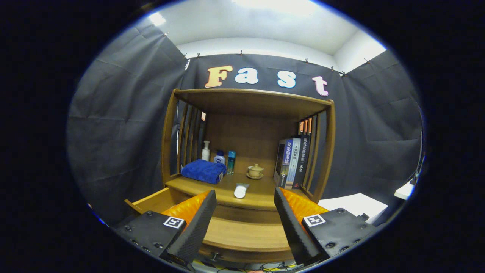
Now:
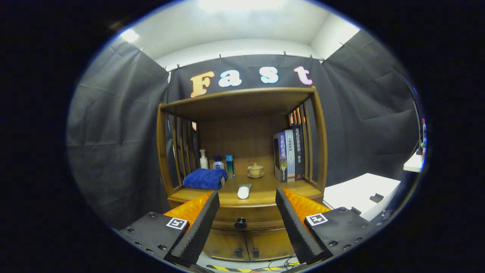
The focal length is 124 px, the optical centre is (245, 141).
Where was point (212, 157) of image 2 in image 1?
[215, 151]
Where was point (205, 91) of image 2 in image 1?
[220, 84]
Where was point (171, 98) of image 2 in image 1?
[185, 85]
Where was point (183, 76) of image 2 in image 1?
[201, 65]
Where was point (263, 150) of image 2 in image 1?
[267, 153]
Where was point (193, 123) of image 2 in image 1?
[203, 113]
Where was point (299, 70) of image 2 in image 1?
[318, 79]
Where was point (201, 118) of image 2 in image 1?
[212, 110]
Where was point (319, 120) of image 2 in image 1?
[329, 132]
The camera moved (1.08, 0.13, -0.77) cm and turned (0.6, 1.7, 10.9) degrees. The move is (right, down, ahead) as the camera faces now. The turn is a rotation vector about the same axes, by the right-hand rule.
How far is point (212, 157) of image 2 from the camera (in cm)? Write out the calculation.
In image 1: (215, 151)
Lens distortion: small
Without the rotation = (215, 151) rotated by (-0.6, -1.7, -10.9) degrees = (214, 158)
Shift in x = 214 - 212 = 2 px, too small to triangulate
Estimated depth ≈ 73.7 cm
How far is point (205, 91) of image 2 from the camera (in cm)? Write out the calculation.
In image 1: (220, 84)
Lens distortion: too large to triangulate
Estimated depth ≈ 135.9 cm
